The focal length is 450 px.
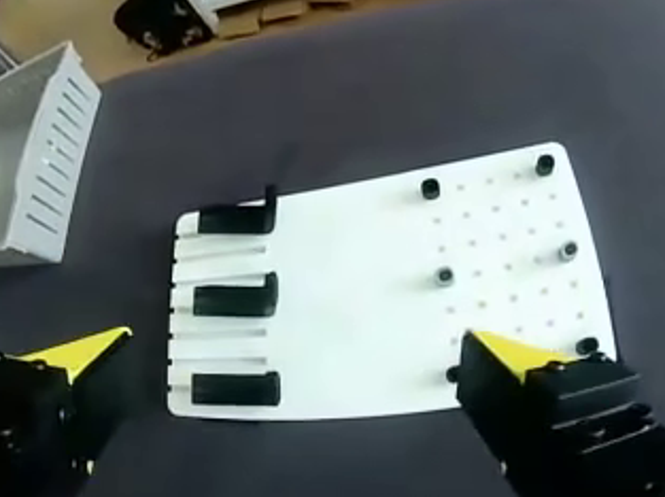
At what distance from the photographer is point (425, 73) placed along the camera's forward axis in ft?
1.099

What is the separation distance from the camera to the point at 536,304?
25.4cm

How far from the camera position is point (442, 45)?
0.339 m

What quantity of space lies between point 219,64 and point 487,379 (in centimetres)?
40.4

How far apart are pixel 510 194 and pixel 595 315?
9.8cm

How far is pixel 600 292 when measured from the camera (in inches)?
9.58

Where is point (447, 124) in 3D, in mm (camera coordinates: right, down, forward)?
(85, -90, 315)

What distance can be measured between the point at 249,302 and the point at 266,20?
1.448 m

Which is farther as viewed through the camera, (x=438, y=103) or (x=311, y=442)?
(x=438, y=103)

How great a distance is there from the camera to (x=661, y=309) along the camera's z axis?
0.229 metres

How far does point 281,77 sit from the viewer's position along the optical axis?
14.84 inches

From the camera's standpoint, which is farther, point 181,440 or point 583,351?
point 181,440

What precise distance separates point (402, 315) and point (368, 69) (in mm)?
205

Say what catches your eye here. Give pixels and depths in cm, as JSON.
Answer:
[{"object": "board", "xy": [381, 283], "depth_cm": 28.8}]

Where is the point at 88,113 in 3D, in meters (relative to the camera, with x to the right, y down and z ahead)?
(-0.273, -0.143, 0.432)

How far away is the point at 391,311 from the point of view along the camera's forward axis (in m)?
0.280

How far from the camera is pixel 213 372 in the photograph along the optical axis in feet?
0.981

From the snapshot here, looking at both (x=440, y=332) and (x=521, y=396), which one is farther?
(x=440, y=332)
